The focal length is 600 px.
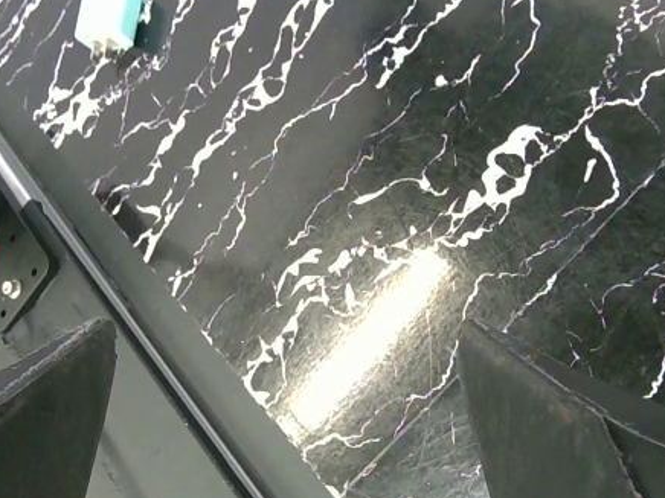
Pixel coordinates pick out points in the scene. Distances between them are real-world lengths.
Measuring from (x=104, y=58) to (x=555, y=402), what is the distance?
0.438 meters

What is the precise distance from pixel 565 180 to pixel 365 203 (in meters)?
0.100

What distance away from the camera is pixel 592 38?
298 millimetres

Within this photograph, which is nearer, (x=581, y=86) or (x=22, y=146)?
(x=581, y=86)

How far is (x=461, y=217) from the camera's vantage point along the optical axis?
304 millimetres

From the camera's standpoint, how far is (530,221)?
290 mm

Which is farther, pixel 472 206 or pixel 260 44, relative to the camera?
pixel 260 44

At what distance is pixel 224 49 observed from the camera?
15.52 inches

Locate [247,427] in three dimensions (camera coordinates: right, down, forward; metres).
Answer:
(-0.047, 0.100, 0.330)

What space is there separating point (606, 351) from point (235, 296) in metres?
0.195

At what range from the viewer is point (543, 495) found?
3.98 inches

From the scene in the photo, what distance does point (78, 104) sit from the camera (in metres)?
0.443

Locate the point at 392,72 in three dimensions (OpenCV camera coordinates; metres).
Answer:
(0.033, -0.099, 0.338)

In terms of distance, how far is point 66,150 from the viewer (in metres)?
0.438

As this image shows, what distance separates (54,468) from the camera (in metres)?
0.109

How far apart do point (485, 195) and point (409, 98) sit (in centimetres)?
7.2

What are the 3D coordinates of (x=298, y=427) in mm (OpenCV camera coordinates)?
(-18, 94, 314)

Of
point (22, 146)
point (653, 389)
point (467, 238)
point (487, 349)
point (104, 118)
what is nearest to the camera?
point (487, 349)

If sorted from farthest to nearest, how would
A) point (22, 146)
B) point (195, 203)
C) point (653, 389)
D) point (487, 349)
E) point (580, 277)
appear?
point (22, 146)
point (195, 203)
point (580, 277)
point (653, 389)
point (487, 349)

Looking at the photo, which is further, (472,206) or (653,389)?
(472,206)

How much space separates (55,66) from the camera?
465 mm

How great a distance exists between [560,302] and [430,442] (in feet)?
0.290

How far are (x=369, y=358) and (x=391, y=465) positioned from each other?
0.052 m
